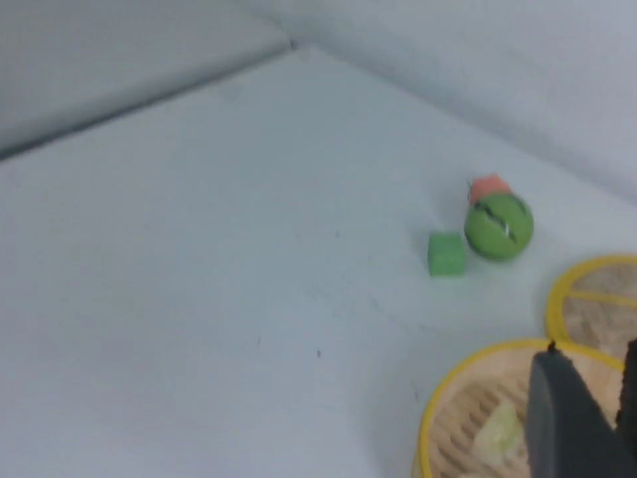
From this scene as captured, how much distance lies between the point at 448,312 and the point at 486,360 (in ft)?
0.40

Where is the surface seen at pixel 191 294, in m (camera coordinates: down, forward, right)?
(0.060, 0.657, -0.136)

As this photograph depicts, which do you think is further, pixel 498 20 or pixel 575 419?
pixel 498 20

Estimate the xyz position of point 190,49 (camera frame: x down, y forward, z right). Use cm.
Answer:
(-33.7, 109.9, -22.6)

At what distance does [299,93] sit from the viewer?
101.9 cm

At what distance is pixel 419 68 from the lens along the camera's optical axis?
3.225 feet

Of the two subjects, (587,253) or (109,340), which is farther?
(587,253)

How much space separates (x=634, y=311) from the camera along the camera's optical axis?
22.64 inches

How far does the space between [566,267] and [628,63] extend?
0.867ft

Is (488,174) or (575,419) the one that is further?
(488,174)

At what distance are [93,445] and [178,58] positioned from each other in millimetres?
734

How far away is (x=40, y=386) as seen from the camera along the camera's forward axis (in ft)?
1.87

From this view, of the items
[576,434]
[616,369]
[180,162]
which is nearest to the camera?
[576,434]

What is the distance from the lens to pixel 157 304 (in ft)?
2.12

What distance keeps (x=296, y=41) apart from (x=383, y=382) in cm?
83.7

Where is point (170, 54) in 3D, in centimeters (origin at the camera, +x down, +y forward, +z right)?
(-32.4, 108.5, -25.7)

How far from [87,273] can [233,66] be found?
1.810 ft

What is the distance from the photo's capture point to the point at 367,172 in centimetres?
83.3

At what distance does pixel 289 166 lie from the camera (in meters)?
0.85

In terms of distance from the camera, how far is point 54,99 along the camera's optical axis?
3.123ft

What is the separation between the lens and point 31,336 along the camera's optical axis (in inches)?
24.25

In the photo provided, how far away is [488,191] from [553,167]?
0.596ft

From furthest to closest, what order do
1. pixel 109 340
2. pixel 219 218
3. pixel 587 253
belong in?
pixel 219 218
pixel 587 253
pixel 109 340
